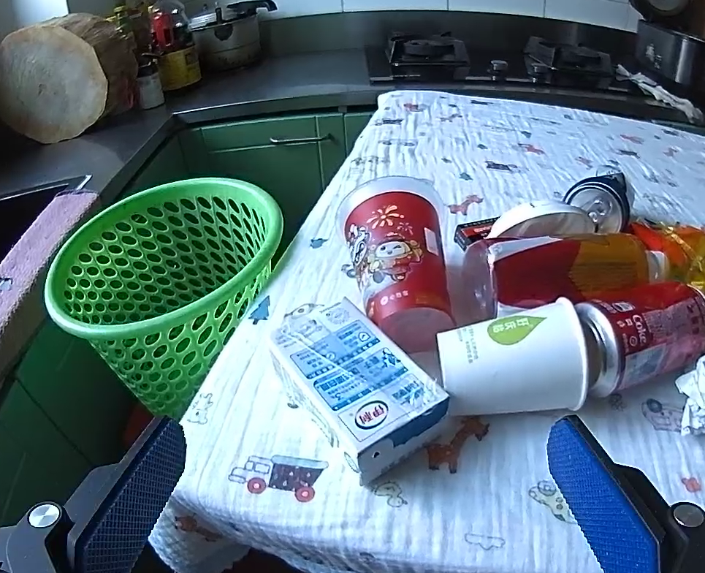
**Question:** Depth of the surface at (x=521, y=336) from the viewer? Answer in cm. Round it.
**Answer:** 24 centimeters

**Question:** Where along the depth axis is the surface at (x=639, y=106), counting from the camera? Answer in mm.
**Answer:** 879 millimeters

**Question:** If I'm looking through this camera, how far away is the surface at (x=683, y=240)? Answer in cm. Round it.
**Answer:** 29 centimeters

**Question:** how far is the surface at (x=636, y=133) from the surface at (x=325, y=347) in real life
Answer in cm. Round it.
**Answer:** 71 centimeters

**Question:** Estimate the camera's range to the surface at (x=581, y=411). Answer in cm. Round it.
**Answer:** 27 centimeters

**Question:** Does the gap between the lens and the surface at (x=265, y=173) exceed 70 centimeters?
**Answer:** yep

